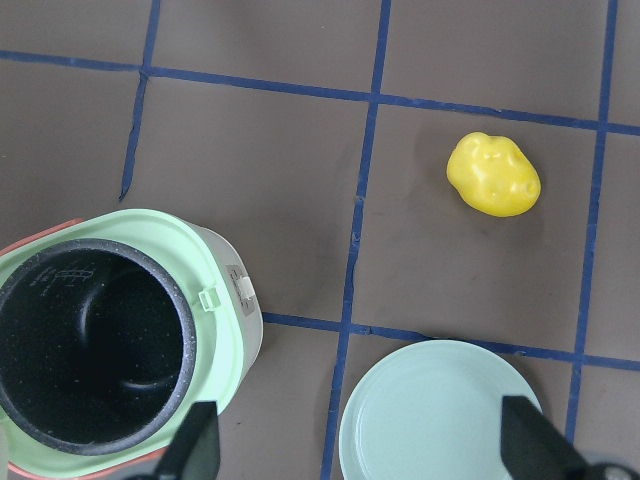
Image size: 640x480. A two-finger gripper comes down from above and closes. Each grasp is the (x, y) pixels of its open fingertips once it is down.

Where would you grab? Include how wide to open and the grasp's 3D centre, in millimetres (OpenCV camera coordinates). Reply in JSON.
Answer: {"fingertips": [[472, 219], [518, 143]], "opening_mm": 90, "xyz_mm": [169, -56, 461]}

